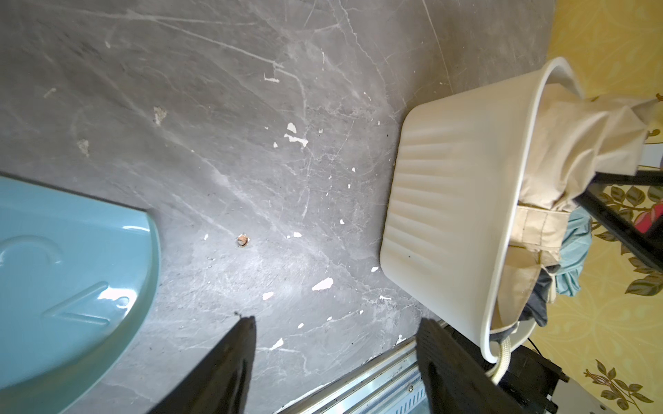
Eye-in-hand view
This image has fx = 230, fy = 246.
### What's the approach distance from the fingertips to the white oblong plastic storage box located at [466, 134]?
146 millimetres

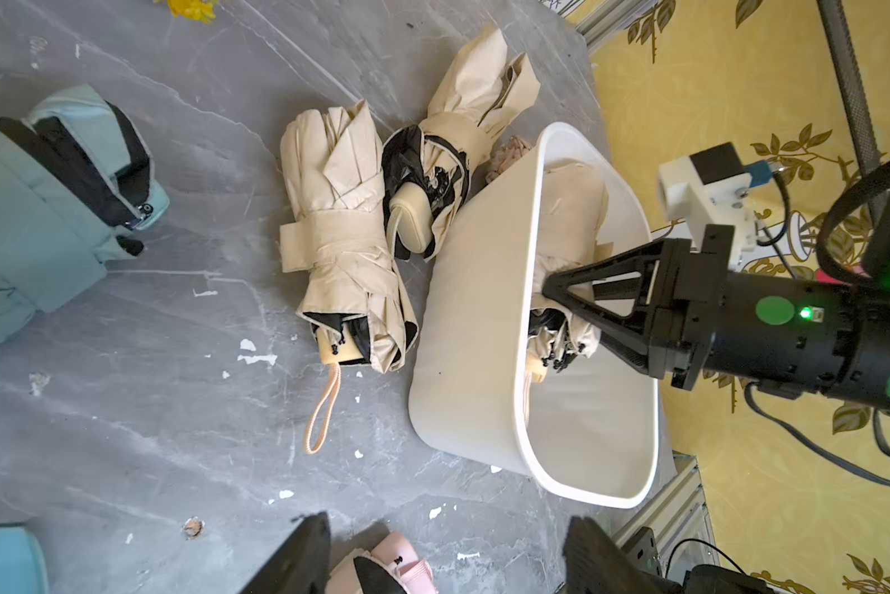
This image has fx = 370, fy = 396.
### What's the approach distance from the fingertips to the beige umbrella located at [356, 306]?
155 millimetres

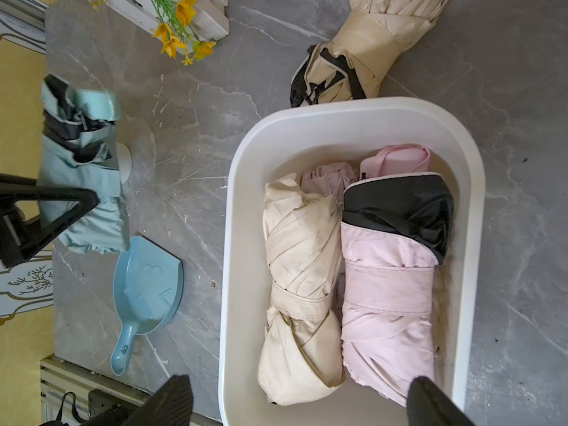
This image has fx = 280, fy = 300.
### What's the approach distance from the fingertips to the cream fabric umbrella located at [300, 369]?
88 millimetres

